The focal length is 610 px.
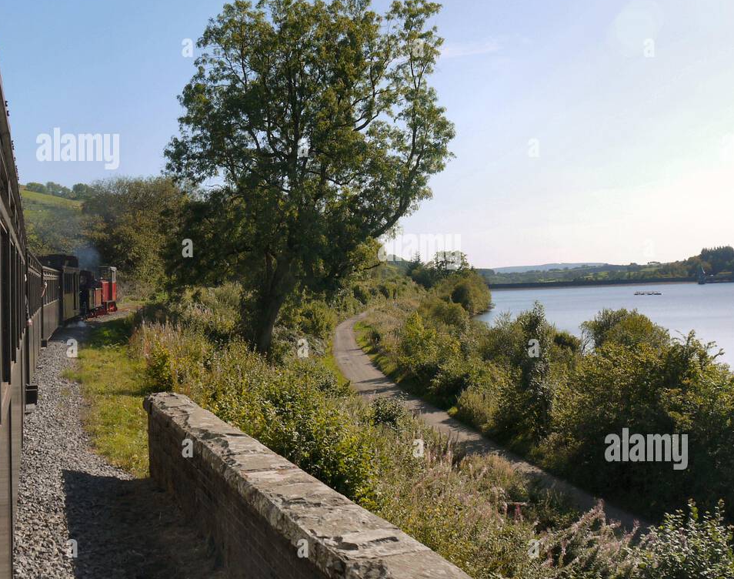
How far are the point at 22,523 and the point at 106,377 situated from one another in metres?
8.69

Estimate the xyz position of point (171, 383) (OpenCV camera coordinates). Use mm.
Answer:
(-3332, 1613, 10805)

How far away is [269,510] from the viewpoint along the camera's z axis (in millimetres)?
3885

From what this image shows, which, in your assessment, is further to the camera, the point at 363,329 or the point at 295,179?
the point at 363,329

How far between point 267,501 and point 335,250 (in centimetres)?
1639

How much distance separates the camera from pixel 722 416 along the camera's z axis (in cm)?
1114

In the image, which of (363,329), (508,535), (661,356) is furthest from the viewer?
(363,329)

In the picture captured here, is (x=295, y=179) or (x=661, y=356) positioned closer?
(x=661, y=356)

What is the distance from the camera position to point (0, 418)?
11.0 ft

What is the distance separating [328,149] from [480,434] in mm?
10540

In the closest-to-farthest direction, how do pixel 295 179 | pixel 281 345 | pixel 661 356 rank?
pixel 661 356 → pixel 295 179 → pixel 281 345

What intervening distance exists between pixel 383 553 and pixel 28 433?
23.5 ft

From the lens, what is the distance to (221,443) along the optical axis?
5.26 m

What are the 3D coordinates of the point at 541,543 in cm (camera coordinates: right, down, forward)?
(235, 342, 806)

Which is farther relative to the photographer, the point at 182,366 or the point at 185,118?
the point at 185,118

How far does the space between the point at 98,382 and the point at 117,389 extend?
0.97 m

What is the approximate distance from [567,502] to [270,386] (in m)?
7.13

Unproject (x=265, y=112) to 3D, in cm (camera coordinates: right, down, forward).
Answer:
(-345, -604, 2117)

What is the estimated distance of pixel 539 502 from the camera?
1126 centimetres

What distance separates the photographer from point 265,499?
3.98 meters

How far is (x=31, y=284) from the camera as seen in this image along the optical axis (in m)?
10.1

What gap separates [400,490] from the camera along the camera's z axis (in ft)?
22.3

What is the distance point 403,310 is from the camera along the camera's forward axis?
52.1 meters
